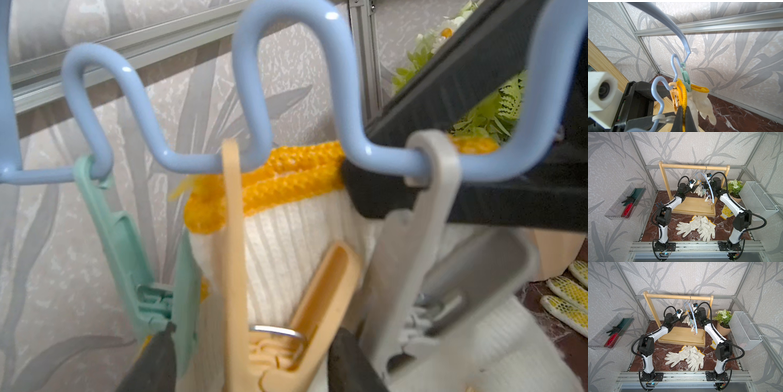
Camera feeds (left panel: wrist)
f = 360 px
Is the gripper's aim off the grey clip near (x=428, y=225) by no more than 0.02 m? (Y/N)
=> N
Relative to the gripper's current aim, how far over and up or down is the glove near (x=294, y=246)?
=> Just 0.011 m right and 0.024 m up.
How much reach is still needed along the approach axis to get level with the glove near (x=294, y=246)?
=> The glove near (x=294, y=246) is 0.010 m ahead.
